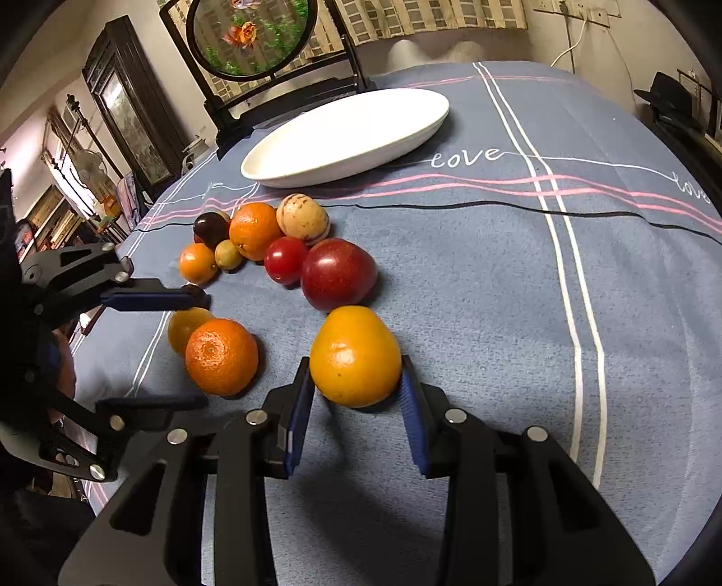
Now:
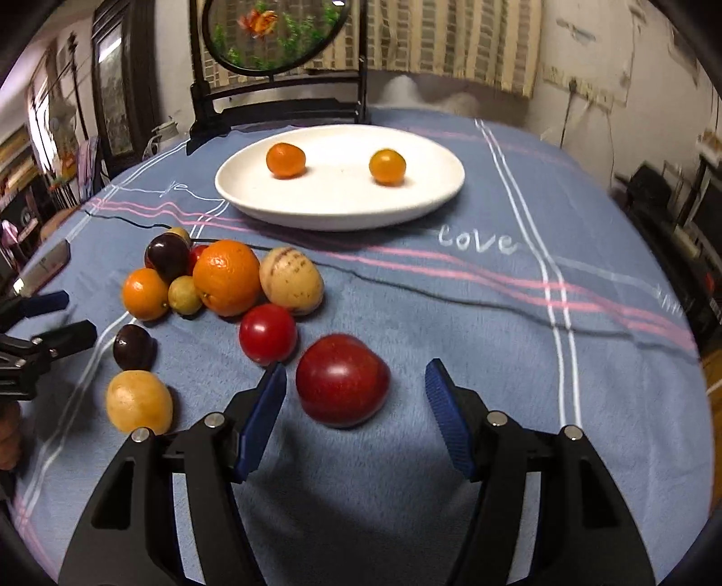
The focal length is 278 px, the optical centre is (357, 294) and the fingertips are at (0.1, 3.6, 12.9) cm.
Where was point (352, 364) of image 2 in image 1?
[338, 255]
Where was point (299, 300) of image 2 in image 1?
[307, 229]
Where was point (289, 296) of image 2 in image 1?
[298, 227]
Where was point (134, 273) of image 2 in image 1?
[186, 249]
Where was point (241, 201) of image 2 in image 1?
[261, 176]
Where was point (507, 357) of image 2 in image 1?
[496, 243]
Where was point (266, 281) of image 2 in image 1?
[280, 222]
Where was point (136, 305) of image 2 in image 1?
[191, 272]
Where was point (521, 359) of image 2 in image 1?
[511, 244]
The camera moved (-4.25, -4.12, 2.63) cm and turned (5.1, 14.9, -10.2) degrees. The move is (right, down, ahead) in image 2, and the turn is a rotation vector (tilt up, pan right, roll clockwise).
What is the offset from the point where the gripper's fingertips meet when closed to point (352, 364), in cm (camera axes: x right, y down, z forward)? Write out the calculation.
In image 1: (338, 255)
Lens distortion: small
Without the rotation = (338, 255) rotated by (-5.1, -14.9, 10.2) degrees = (269, 269)
Disparity in y = 269 − 364 = -95 px
Pixels from centre = 269 − 294 = -25 px
Depth = (focal length × move down − pixels from centre × move ahead) ÷ disparity = (278 × (-4.12) − (-25) × 2.63) ÷ (-95) = (-1145.36 − (-65.75)) ÷ (-95) = -1079.61 ÷ (-95) = 11.4 cm
Right of the camera = (x − centre x) × depth ÷ focal length = (352 − 357) × 11.4 ÷ 278 = -0.2 cm
Down from the camera = (y − centre y) × depth ÷ focal length = (364 − 294) × 11.4 ÷ 278 = 2.9 cm
Offset = (right, down, depth) − fingertips = (-0.2, 2.9, 11.4) − (0.1, 3.6, 12.9) = (-0.3, -0.7, -1.5) cm
Would the fingertips close on that exact spot? maybe
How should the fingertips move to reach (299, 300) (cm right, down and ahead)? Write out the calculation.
In image 1: (307, 229)
Lens distortion: too large to triangulate
Depth by eye ≈ 14.7 cm
Right of the camera = (x − centre x) × depth ÷ focal length = (299 − 357) × 14.7 ÷ 278 = -3.1 cm
Down from the camera = (y − centre y) × depth ÷ focal length = (300 − 294) × 14.7 ÷ 278 = 0.3 cm
Offset = (right, down, depth) − fingertips = (-3.1, 0.3, 14.7) − (0.1, 3.6, 12.9) = (-3.2, -3.3, 1.8) cm
Would the fingertips close on that exact spot? no
